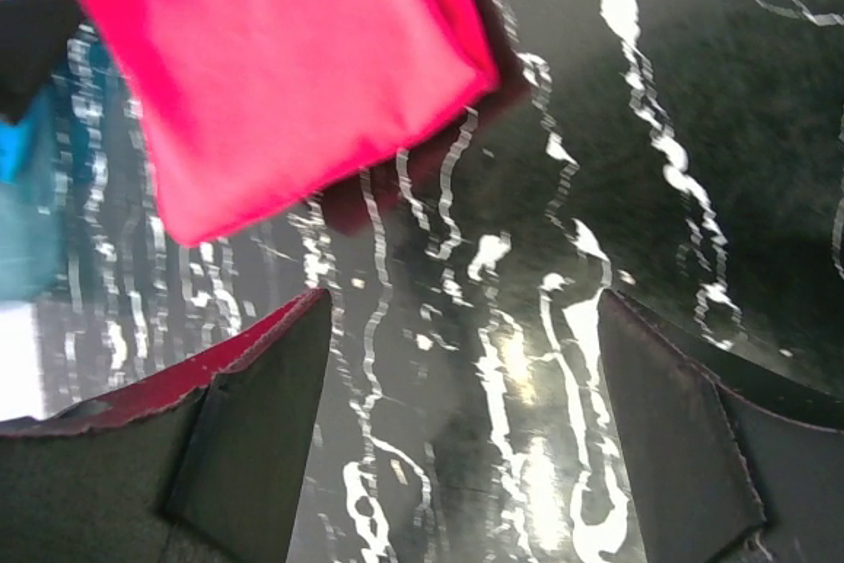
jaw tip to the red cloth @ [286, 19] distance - 6.1 in
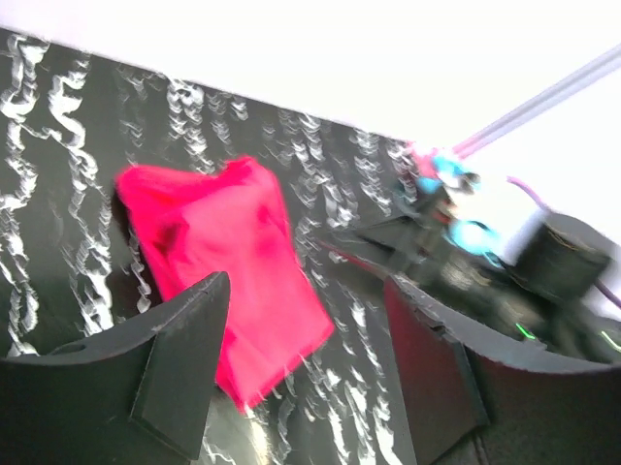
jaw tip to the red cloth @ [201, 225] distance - 8.7 in
